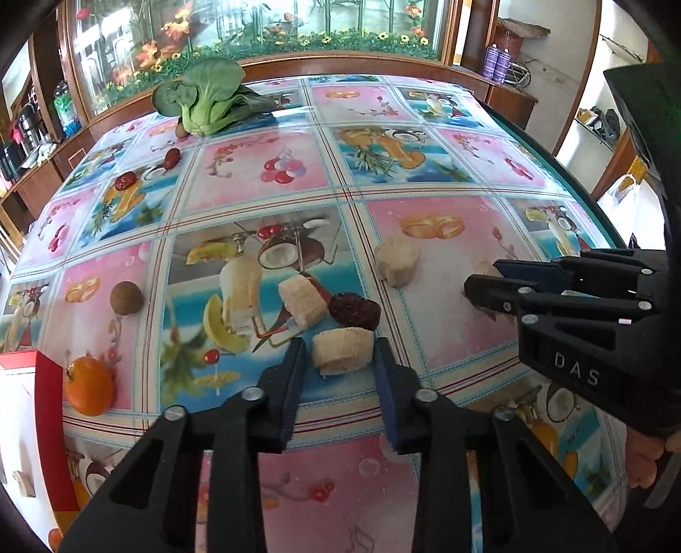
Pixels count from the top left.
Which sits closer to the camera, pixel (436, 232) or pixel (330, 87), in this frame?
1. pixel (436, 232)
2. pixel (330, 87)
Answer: 1. pixel (436, 232)
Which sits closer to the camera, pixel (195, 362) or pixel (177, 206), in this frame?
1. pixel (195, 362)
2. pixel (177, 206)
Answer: 1. pixel (195, 362)
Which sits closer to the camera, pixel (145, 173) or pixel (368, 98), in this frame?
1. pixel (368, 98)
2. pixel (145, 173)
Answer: 2. pixel (145, 173)
